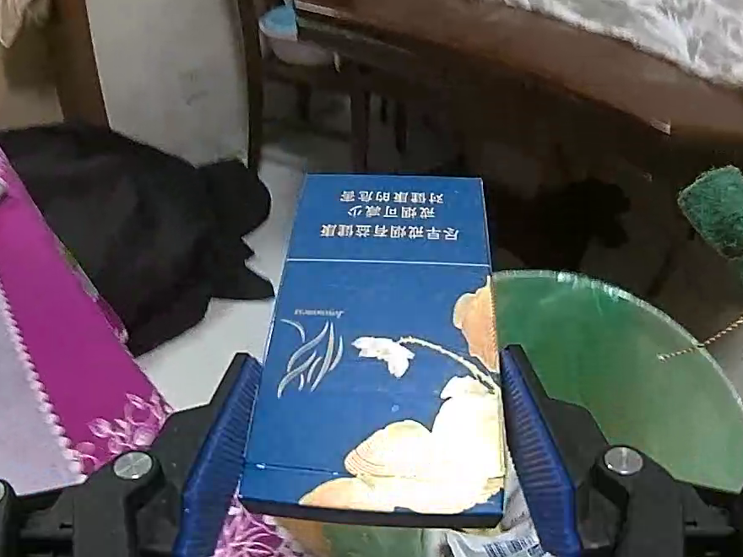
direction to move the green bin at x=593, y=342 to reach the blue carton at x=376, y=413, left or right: left
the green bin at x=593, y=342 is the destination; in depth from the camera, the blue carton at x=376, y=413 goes farther
